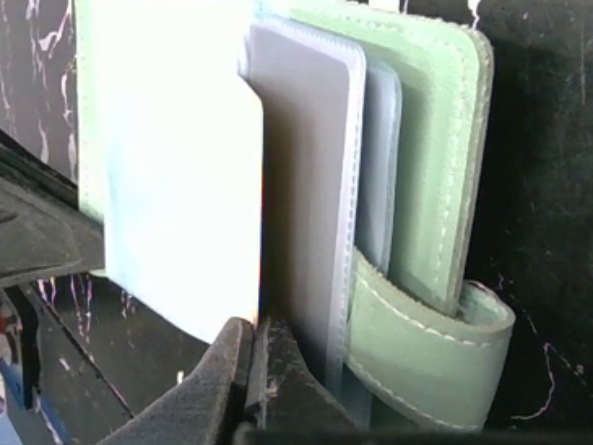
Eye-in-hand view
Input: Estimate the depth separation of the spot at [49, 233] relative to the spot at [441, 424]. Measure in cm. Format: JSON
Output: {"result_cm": 11.4}
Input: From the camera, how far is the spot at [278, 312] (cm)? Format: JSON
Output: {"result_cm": 15.2}
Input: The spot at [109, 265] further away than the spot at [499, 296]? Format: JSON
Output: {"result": true}
